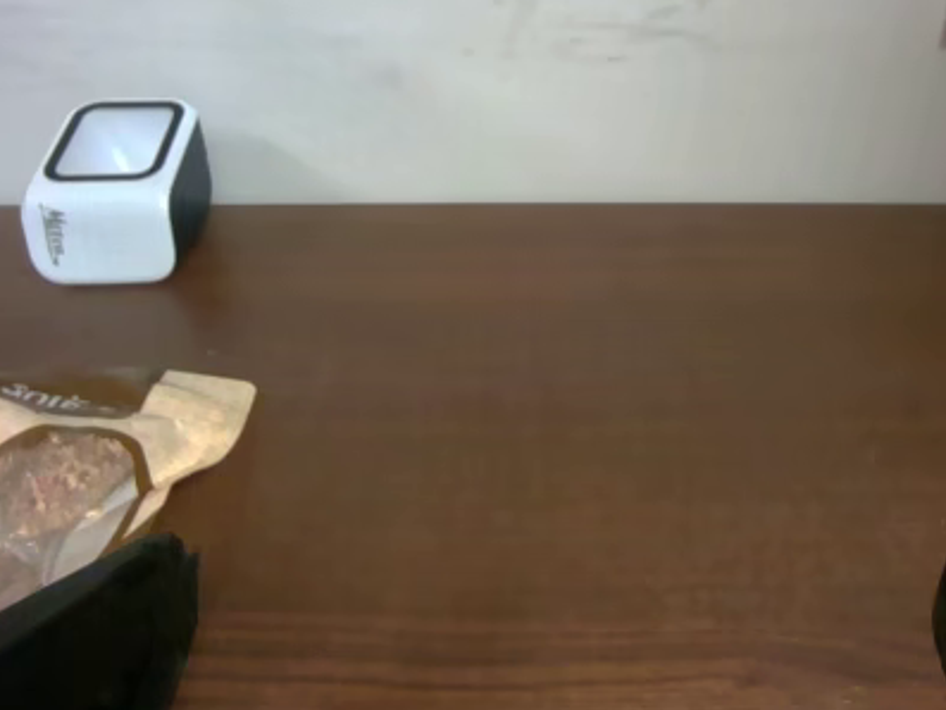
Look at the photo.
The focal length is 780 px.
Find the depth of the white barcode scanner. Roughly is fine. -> 480 millimeters from the camera.
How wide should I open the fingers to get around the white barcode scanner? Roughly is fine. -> 117 millimeters, roughly.
